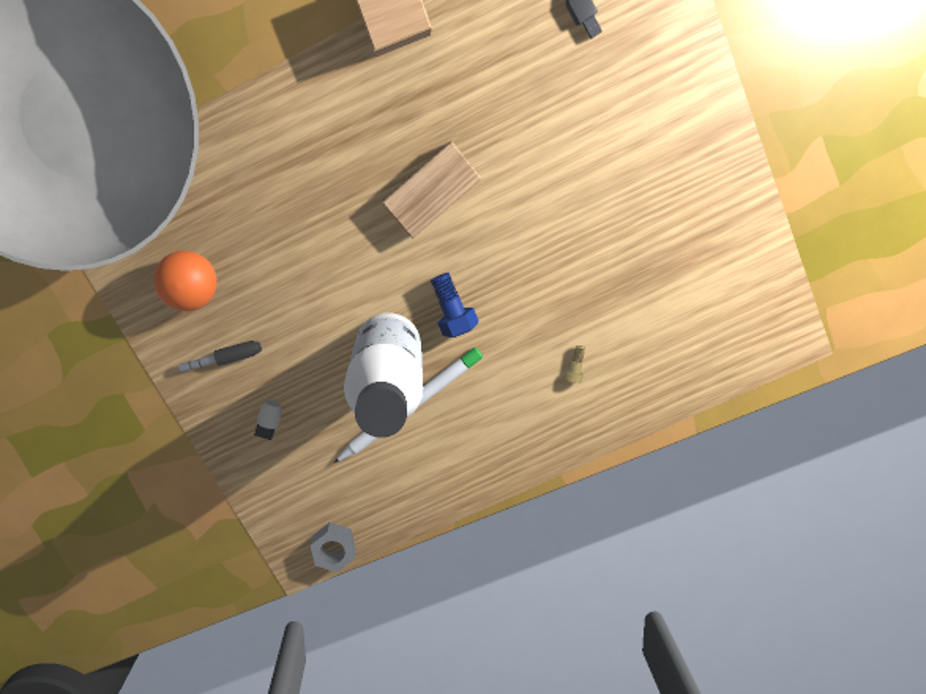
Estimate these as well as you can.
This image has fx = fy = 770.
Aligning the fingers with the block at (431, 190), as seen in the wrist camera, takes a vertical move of 7.4 cm up.
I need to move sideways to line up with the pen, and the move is 0.6 cm left.
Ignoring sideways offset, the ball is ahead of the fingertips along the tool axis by 36.7 cm.
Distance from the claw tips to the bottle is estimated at 28.4 cm.
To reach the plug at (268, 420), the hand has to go left.
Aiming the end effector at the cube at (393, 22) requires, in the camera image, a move up.
